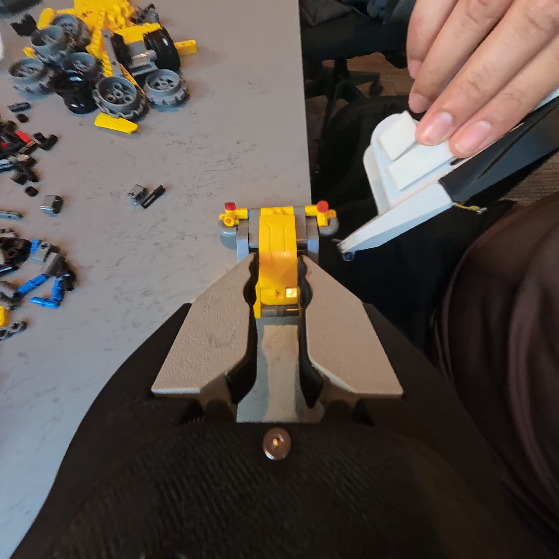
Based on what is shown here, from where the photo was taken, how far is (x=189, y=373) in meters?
0.07

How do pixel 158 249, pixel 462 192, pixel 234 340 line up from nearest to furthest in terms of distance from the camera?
1. pixel 234 340
2. pixel 462 192
3. pixel 158 249

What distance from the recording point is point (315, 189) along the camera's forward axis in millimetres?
862

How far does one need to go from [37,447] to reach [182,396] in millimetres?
147

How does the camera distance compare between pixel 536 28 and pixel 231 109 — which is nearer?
pixel 536 28

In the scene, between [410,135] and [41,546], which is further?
[410,135]

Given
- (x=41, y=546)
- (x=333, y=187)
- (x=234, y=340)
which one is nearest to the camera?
(x=41, y=546)

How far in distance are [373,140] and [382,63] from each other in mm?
1658

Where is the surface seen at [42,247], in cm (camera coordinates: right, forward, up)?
(-16.9, 16.8, 2.3)

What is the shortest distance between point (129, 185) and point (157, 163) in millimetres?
31

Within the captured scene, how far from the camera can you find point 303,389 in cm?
7.9

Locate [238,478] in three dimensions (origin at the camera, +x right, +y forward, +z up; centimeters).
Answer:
(-0.8, 4.5, -3.8)

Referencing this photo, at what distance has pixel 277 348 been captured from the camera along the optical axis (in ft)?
0.51

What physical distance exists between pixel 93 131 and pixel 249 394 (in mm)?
265

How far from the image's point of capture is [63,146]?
0.21m

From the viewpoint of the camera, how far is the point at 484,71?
0.330 ft

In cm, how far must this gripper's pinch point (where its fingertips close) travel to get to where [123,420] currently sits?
11.4

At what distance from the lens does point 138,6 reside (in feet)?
0.84

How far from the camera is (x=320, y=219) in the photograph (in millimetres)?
163

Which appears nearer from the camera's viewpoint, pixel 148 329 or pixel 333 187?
pixel 148 329

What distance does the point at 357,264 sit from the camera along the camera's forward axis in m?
0.28

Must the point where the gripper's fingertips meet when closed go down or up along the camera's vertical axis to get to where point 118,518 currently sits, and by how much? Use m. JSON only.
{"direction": "down", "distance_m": 0.056}

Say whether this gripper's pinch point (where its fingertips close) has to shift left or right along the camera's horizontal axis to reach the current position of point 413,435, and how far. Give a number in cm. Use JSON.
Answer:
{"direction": "right", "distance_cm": 3.2}

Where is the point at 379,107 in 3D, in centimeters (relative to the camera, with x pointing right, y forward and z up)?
(24.8, 58.4, 42.9)

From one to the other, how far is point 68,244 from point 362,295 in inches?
11.14

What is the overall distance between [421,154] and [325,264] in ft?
0.59

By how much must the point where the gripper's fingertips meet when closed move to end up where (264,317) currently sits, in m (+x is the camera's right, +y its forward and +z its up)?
(-0.010, 0.001, -0.040)
